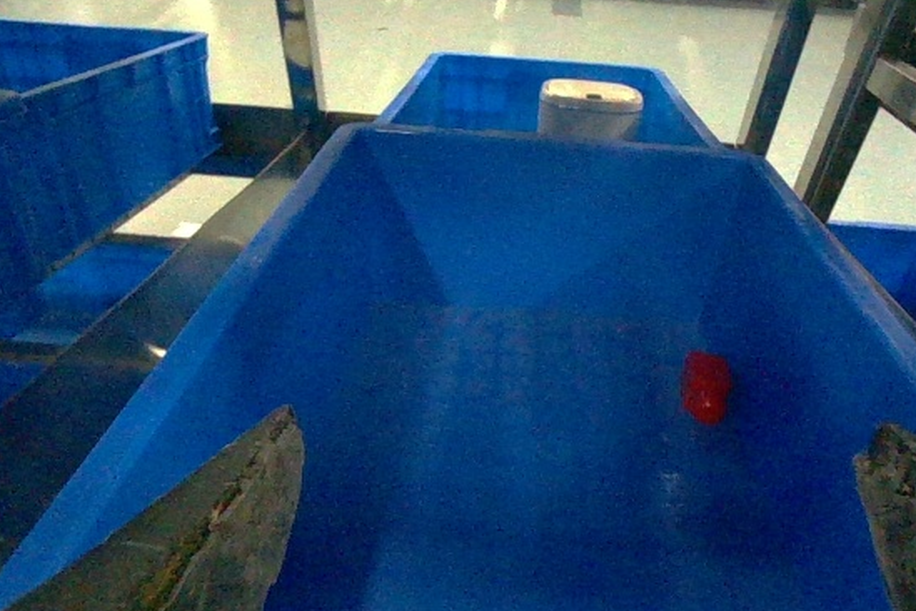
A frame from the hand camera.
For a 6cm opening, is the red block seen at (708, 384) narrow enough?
Yes.
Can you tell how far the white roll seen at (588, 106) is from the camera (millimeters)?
Depth: 829mm.
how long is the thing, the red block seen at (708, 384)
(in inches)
That's around 2.3in.
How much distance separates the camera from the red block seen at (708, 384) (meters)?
Looks like 0.521m.
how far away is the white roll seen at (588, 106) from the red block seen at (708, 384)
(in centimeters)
Best guess: 43.4cm.
